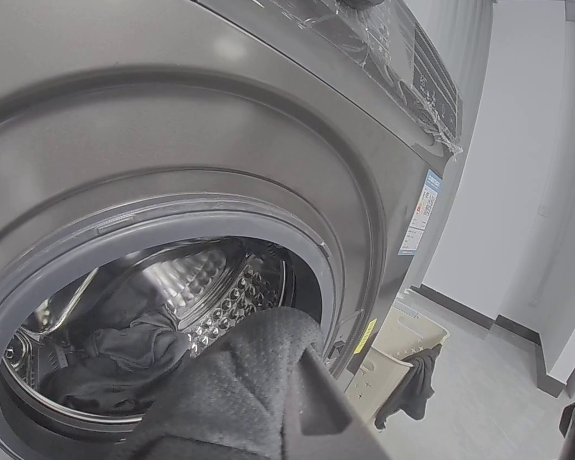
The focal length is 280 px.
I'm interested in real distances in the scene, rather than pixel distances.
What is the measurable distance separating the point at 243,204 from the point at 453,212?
248.2 cm

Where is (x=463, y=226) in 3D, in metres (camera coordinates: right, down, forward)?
(1.444, 0.018, 2.155)

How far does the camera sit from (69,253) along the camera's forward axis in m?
0.114

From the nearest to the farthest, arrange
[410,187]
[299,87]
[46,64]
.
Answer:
[46,64] < [299,87] < [410,187]

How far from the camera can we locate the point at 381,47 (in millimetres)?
173

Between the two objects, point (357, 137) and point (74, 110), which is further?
point (357, 137)

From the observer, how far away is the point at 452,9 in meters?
1.274

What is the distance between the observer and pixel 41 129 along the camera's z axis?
0.088m

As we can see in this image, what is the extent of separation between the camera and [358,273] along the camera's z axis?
30.6 centimetres

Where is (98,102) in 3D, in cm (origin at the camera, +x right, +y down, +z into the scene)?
(-8.2, -5.3, 9.9)

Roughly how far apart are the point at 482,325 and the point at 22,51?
2.742 meters

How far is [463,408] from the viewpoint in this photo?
98.9 cm

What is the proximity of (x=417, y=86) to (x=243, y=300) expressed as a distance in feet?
1.532

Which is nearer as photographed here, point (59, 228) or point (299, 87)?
point (59, 228)

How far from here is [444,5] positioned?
1.191 metres

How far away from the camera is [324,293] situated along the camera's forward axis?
26.6 centimetres

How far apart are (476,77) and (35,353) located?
276.8 centimetres

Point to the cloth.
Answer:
(234, 405)
